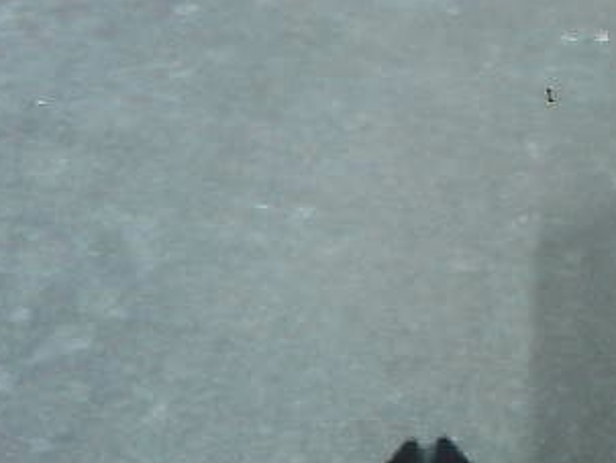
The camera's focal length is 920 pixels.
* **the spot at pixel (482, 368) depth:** 30 centimeters.
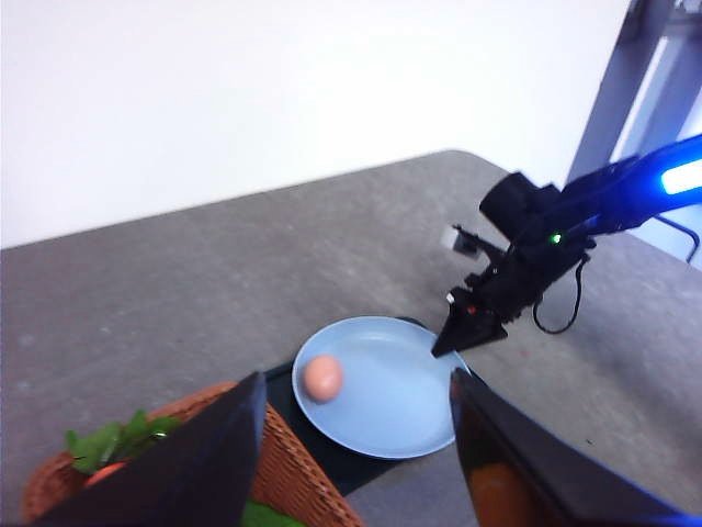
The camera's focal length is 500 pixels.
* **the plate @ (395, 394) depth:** 56 centimeters.
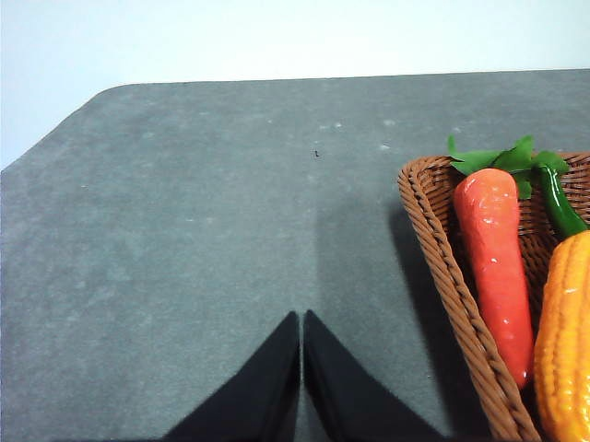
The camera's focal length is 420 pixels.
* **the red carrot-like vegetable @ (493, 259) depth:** 25 centimeters.
